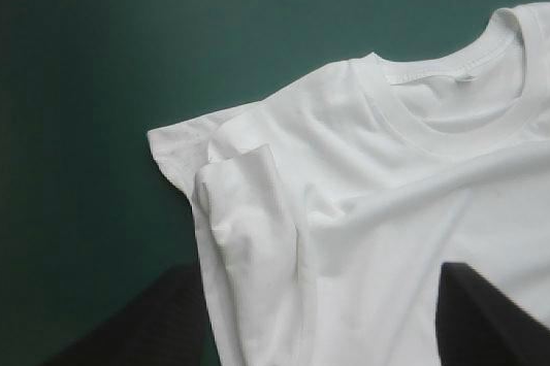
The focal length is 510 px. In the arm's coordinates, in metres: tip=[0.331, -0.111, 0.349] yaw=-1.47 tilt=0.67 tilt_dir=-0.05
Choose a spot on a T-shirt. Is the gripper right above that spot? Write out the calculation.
T-shirt: pixel (438, 179)
Spot straight below the gripper: (282, 314)
Error right in the picture: about 0.125 m
Error up in the picture: about 0.100 m
Picture right, in the arm's axes = (cos(yaw), sin(yaw)) = (cos(-1.47), sin(-1.47)) = (0.101, -0.995)
Picture up, in the arm's axes = (-sin(yaw), cos(yaw)) = (0.995, 0.101)
Move = error right * picture right + error up * picture up = 0.125 * (0.101, -0.995) + 0.100 * (0.995, 0.101) = (0.112, -0.114) m
Goal = tip + move = (0.331, -0.111) + (0.112, -0.114) = (0.443, -0.225) m
Distance to move = sqrt(0.112^2 + (-0.114)^2) = 0.160 m
Lined up (within 0.02 m)? 0.160 >= 0.02, so no
